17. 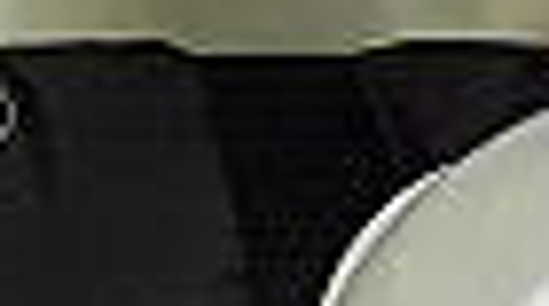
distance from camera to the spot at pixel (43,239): 44.3 centimeters
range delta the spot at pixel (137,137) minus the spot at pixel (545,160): 34.5 centimeters
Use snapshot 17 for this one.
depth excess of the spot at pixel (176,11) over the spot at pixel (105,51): 36.6 centimeters
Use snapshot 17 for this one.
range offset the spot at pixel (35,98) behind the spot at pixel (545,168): 32.7 centimeters
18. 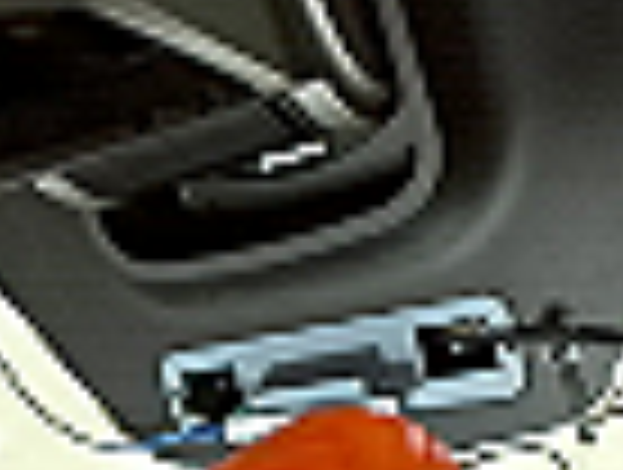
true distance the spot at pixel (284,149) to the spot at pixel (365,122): 4.5 centimeters
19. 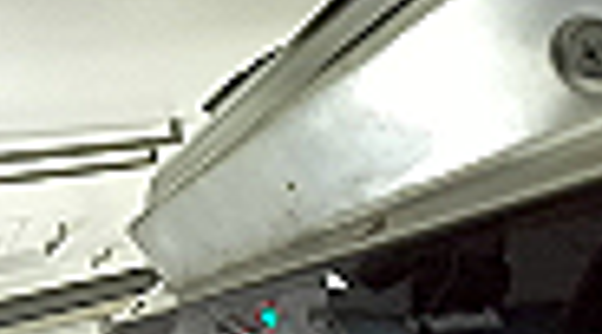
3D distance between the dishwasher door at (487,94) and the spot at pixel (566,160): 2.8 centimeters
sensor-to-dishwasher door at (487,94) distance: 14.6 centimeters
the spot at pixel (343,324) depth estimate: 20.4 centimeters
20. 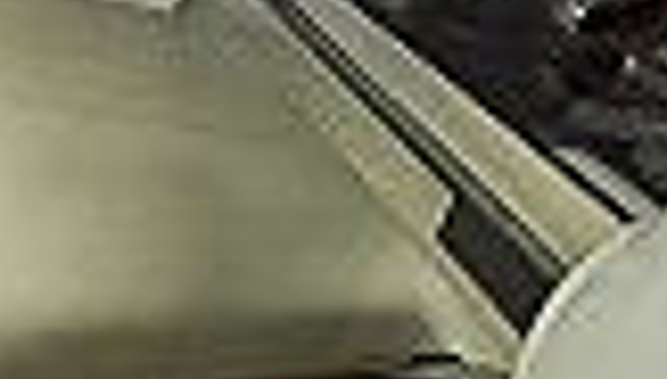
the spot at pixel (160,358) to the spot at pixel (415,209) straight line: 53.8 centimeters
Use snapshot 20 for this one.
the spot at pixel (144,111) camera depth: 91.8 centimeters
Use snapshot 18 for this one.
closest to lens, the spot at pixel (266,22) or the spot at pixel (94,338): The spot at pixel (266,22)
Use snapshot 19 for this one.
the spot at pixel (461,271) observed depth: 16.2 centimeters
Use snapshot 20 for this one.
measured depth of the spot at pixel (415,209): 42.8 centimeters
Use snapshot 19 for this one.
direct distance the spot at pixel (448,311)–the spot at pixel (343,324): 4.6 centimeters
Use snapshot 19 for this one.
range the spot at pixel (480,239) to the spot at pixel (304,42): 8.4 centimeters
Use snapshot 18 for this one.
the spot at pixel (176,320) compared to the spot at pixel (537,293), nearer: The spot at pixel (537,293)
